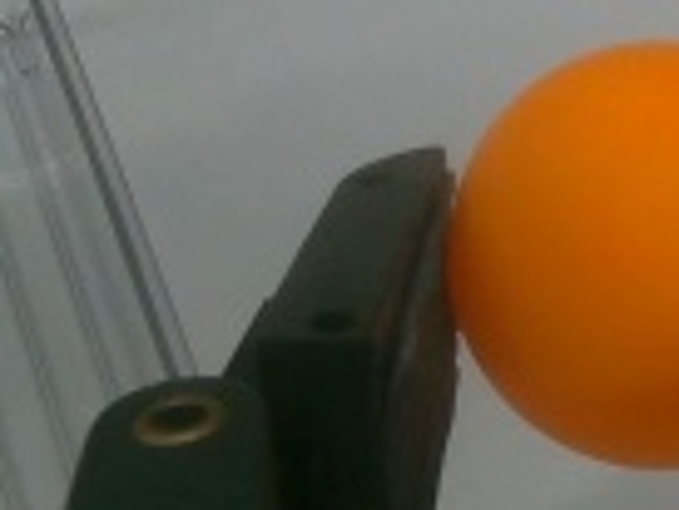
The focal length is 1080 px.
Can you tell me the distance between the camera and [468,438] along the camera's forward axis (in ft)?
0.674

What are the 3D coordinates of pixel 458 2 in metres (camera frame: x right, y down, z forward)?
(0.029, -0.060, 0.251)

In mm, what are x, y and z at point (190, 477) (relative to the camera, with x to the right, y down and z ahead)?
(-8, 13, 68)

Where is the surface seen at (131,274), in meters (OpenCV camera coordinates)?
(-0.038, 0.003, 0.219)

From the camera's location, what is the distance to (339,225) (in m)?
0.089

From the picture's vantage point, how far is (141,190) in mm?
226

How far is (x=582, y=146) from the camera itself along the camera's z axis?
83 mm

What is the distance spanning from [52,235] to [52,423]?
3.7 cm

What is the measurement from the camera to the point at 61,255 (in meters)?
0.220

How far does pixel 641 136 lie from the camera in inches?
3.19

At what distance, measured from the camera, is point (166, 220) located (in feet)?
0.733

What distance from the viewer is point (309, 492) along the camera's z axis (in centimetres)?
7.6

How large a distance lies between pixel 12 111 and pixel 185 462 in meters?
0.178

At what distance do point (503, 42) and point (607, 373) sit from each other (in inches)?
6.90

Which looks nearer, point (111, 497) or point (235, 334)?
point (111, 497)

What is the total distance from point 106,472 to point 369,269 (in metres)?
0.023

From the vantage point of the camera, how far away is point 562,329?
8.5 cm
